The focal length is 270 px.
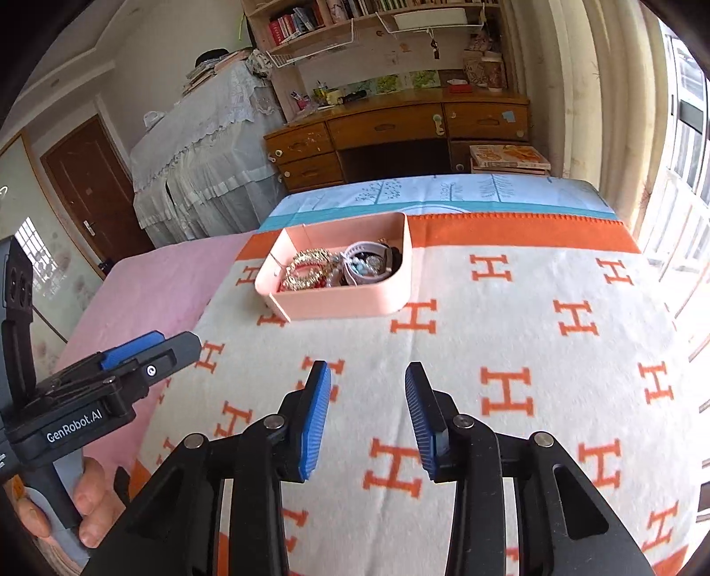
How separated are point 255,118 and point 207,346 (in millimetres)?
1340

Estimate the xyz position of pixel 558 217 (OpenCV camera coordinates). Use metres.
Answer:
(0.284, -0.131, 0.317)

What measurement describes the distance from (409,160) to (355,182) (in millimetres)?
289

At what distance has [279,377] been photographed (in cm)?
27.1

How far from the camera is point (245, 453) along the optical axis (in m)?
0.062

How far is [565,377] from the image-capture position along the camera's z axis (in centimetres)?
18.9

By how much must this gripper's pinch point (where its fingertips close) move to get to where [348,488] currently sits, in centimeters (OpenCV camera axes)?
(-1.6, 11.2, 5.5)

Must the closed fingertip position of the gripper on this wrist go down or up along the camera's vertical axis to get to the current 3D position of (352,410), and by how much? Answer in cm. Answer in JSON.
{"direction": "down", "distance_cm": 5.7}

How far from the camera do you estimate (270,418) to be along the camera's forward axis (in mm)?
78

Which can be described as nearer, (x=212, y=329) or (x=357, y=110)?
(x=212, y=329)

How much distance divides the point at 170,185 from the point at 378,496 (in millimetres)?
1986

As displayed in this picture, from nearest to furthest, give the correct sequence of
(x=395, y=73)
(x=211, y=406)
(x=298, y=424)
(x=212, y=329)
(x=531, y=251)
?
(x=298, y=424)
(x=211, y=406)
(x=531, y=251)
(x=212, y=329)
(x=395, y=73)

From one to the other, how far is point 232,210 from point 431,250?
4.709 feet

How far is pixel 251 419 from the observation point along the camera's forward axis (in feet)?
0.806

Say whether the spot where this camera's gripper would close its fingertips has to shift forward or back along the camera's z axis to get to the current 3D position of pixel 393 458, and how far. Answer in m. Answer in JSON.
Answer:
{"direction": "forward", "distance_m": 0.064}

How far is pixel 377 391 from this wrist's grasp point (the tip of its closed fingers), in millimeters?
114

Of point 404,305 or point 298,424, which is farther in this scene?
point 404,305

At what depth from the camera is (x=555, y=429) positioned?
166 millimetres

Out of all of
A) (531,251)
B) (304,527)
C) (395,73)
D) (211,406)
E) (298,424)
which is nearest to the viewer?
(298,424)

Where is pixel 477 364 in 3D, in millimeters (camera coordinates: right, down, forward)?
(99, 53, 225)

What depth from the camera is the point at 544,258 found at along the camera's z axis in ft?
0.914

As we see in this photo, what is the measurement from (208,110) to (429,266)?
5.263 ft

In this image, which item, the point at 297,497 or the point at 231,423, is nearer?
the point at 297,497

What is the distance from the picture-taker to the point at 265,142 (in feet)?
3.626

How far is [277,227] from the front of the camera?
48.8 centimetres

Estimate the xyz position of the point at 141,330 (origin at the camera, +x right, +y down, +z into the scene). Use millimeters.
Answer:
(-732, 82, 654)

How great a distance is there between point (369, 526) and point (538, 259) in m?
0.329
